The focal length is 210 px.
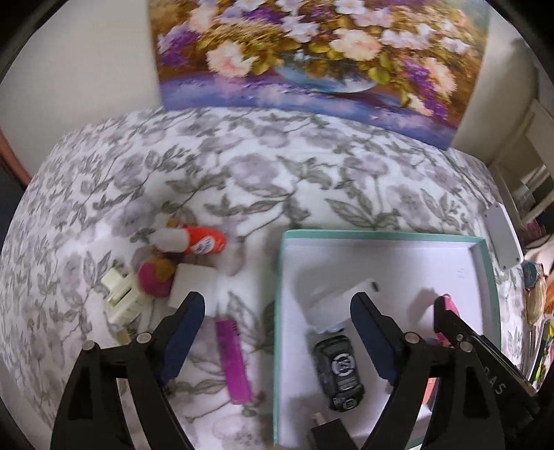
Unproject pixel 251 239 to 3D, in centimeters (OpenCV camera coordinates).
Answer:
(-2.6, 0.1, 21.9)

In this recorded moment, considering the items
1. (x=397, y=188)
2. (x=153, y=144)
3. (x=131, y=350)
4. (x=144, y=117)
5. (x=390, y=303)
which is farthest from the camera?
(x=144, y=117)

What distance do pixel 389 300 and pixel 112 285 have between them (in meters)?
0.29

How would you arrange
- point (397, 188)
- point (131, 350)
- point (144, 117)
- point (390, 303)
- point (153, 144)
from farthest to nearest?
point (144, 117)
point (153, 144)
point (397, 188)
point (390, 303)
point (131, 350)

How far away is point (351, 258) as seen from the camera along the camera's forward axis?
0.21m

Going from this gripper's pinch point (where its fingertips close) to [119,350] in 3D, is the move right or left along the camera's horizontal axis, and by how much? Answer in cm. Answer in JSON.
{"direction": "left", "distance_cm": 6.3}

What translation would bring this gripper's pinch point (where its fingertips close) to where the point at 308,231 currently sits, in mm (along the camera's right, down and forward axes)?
(29, -41, 58)

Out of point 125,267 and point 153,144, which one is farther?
point 153,144

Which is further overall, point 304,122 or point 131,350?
point 304,122

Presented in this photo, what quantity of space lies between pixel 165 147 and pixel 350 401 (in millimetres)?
399

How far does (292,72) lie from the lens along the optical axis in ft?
0.88

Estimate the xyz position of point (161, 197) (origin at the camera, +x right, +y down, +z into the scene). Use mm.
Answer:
(-147, -52, 241)

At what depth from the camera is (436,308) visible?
0.17 metres

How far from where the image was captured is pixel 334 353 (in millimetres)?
145

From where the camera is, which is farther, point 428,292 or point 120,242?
point 120,242

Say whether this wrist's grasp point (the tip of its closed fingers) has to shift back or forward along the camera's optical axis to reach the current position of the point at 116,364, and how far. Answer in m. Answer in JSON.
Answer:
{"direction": "back", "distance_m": 0.078}

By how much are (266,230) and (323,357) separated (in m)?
0.14

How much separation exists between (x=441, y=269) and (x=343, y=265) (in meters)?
0.14

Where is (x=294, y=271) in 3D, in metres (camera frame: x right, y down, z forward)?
(0.017, 0.032, 0.201)

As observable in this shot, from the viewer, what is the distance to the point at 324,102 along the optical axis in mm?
303

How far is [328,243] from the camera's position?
0.676 ft

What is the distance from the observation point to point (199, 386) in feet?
0.50

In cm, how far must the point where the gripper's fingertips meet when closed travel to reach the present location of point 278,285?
3.9

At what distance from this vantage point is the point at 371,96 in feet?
0.90

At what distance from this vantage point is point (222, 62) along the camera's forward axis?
0.848ft

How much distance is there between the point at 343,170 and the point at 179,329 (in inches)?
10.20

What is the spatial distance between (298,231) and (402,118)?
0.31 meters
